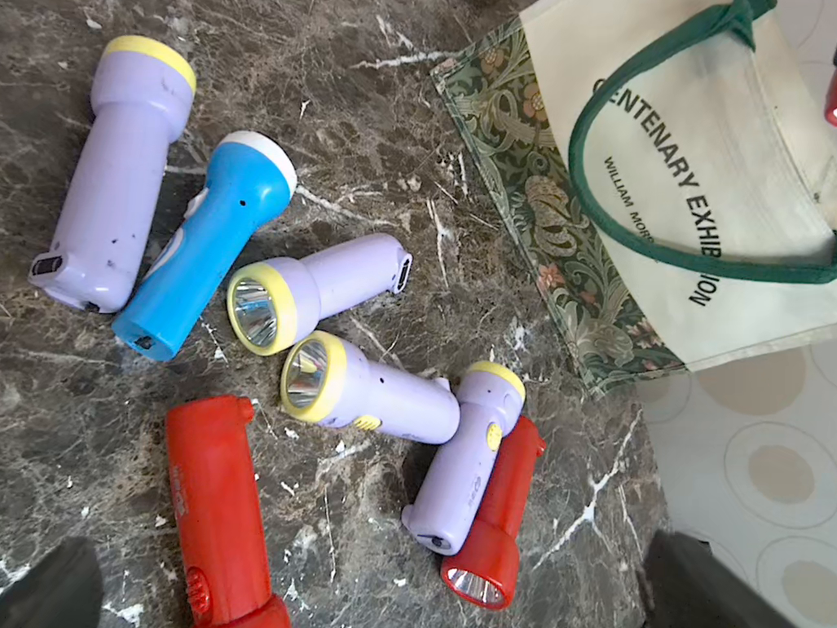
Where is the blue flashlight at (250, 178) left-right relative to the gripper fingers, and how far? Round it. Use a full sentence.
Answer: The TCP must translate sideways to align with the blue flashlight at (250, 178), by 6 cm left.
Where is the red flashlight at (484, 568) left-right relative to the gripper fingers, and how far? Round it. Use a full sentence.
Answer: The TCP must translate sideways to align with the red flashlight at (484, 568), by 7 cm right.
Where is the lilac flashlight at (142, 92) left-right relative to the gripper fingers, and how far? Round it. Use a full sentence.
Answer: The TCP must translate sideways to align with the lilac flashlight at (142, 92), by 11 cm left.
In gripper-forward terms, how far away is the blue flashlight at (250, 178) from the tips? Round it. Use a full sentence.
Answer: Projected onto the approach axis, the distance from the fingertips to the blue flashlight at (250, 178) comes to 21 cm.
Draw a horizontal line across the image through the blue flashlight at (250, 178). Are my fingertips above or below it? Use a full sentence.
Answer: The fingertips appear below the blue flashlight at (250, 178) in the image.
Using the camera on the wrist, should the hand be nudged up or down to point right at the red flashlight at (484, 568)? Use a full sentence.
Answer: For the fingers to point right at the red flashlight at (484, 568), the wrist-cam view says move down.
